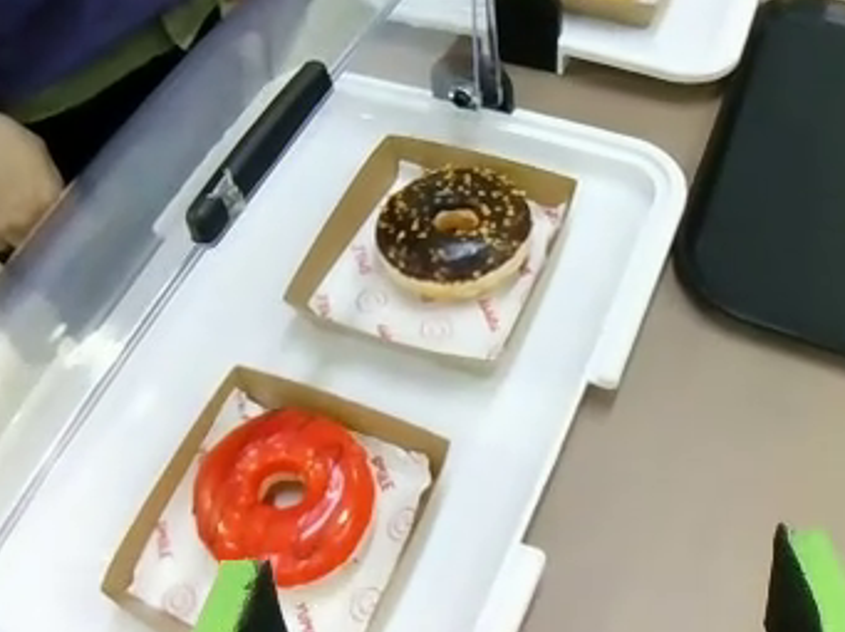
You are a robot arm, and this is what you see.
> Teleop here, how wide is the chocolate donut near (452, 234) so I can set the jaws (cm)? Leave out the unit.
9.2
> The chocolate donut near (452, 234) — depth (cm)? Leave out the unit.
53.2
